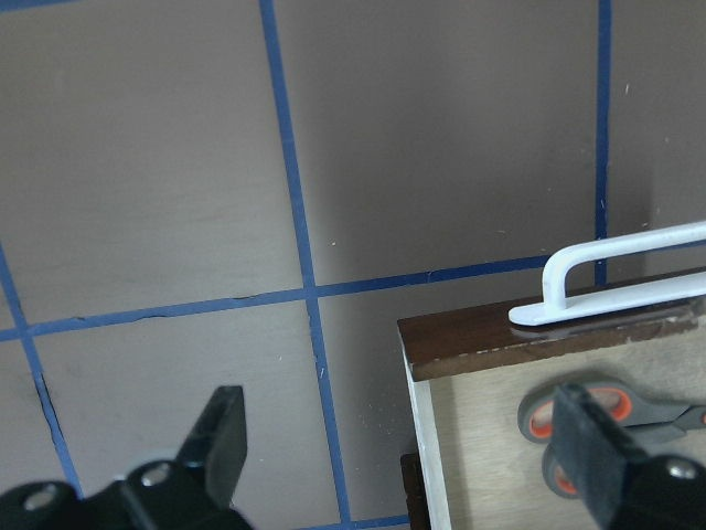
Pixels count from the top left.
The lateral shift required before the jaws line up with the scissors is 6.6 inches to the right.
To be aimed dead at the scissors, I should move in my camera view down.
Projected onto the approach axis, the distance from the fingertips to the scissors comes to 5.9 inches.
